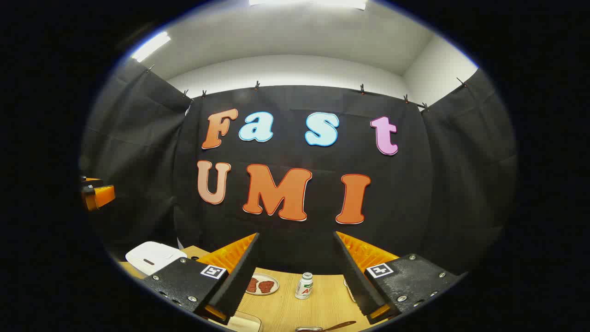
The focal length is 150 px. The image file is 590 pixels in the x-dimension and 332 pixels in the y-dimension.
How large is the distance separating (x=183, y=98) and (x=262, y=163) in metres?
1.002

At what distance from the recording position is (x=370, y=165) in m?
0.745

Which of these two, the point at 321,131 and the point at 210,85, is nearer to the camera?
the point at 321,131

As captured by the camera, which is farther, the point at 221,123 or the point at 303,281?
the point at 221,123

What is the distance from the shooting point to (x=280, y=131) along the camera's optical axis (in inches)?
32.46

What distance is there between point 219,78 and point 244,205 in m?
1.351

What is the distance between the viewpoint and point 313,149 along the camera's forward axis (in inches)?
31.13

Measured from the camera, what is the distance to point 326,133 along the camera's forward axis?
0.798 metres

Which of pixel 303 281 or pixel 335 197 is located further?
pixel 335 197

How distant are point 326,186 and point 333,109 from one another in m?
0.529

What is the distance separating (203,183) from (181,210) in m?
0.329

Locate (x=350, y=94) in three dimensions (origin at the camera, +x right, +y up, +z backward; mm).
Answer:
(362, 571, -830)

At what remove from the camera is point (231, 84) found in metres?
1.022

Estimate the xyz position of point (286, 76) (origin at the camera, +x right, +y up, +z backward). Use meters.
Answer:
(-0.079, 0.880, -1.014)

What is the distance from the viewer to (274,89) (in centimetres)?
88.0

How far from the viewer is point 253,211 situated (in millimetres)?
774

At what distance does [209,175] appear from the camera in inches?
32.87
